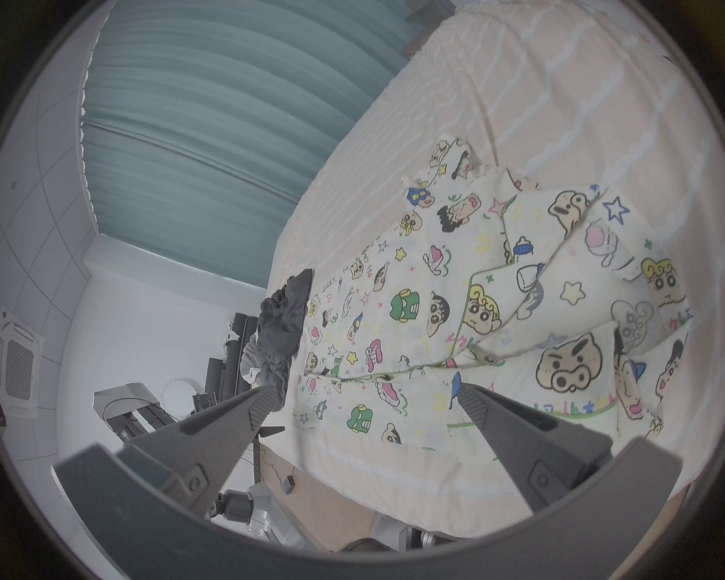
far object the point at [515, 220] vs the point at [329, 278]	the point at [329, 278]
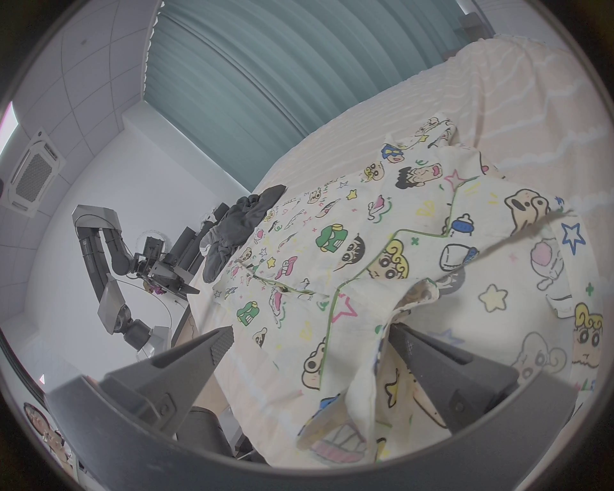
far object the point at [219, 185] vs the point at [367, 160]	the point at [219, 185]
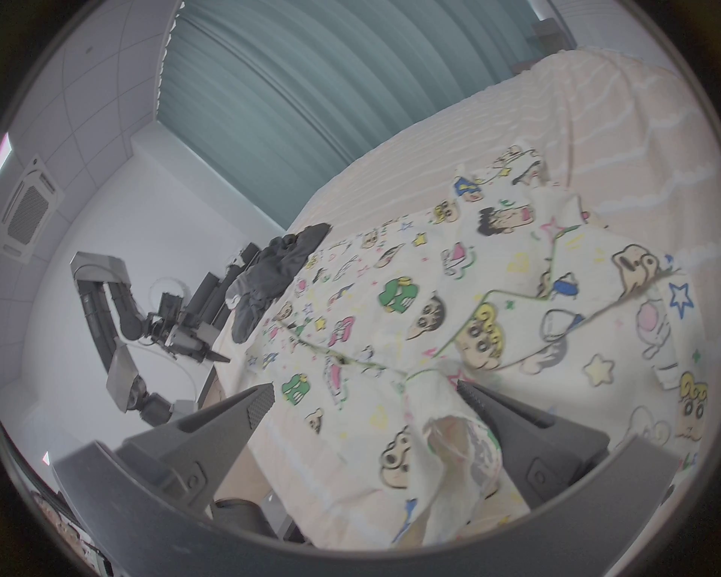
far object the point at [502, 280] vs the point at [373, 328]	the point at [373, 328]
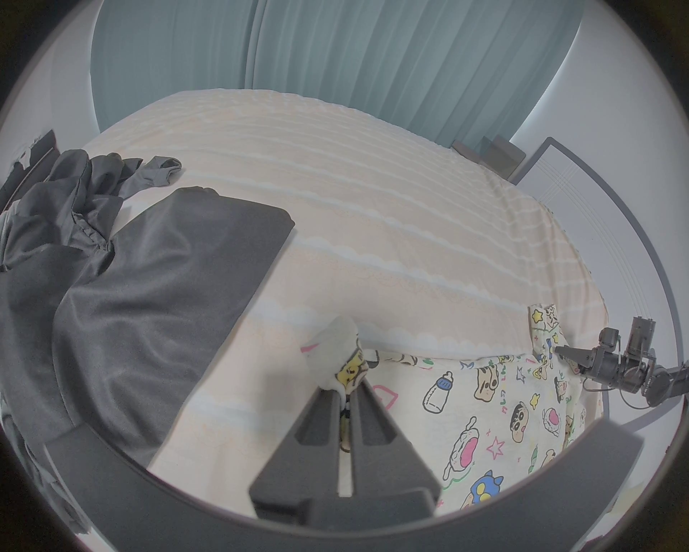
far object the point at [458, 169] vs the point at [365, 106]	the point at [365, 106]
